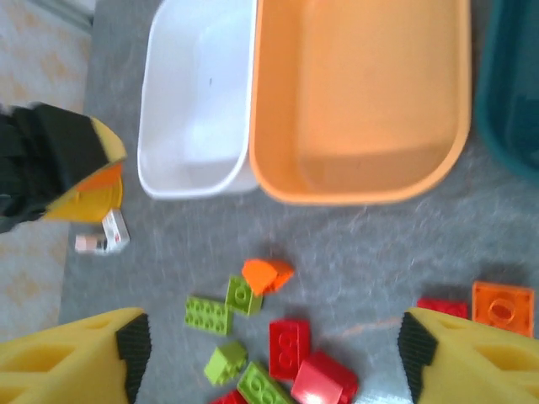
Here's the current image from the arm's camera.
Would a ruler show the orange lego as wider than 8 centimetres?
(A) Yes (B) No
(B)
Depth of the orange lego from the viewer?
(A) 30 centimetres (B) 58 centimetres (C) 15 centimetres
(A)
